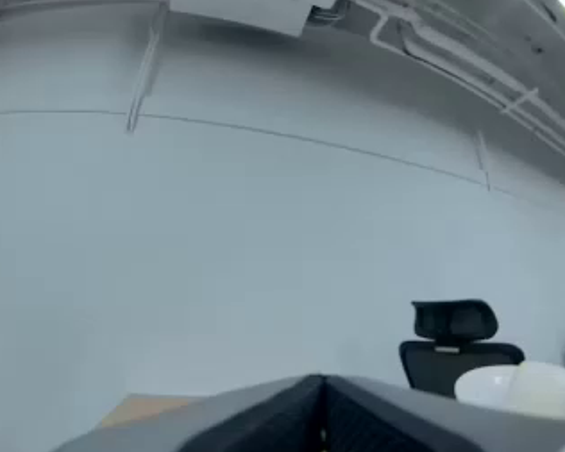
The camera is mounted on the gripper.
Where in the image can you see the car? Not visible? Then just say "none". none
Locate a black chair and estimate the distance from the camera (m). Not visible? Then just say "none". column 456, row 338, 0.784m
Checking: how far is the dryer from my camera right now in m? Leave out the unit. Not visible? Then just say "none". none
